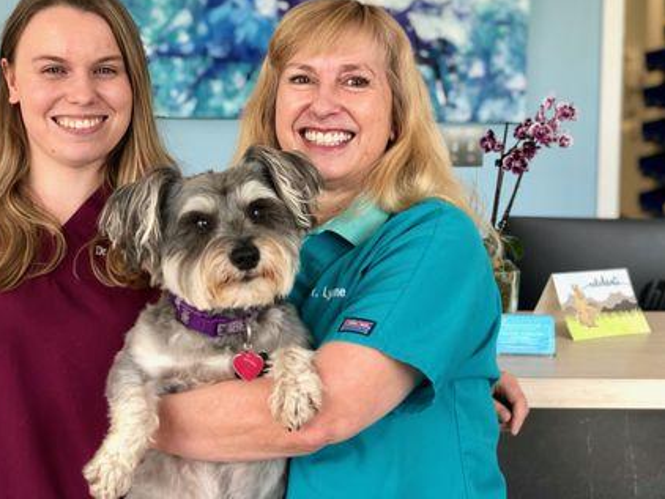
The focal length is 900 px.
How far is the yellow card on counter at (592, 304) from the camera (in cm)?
233.6
